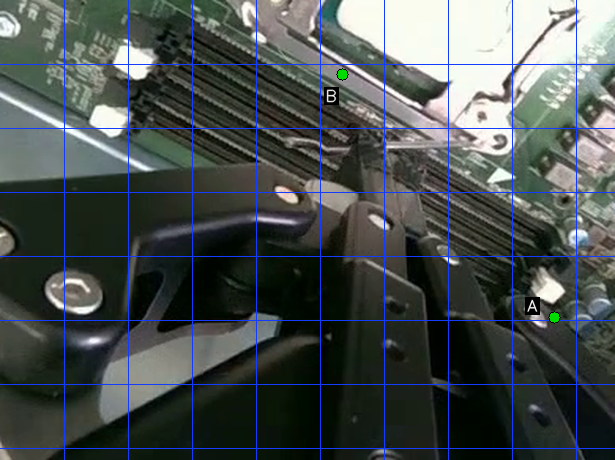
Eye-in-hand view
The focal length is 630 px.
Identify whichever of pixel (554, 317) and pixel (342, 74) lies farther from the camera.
pixel (342, 74)
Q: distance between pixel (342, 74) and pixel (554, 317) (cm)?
9.7
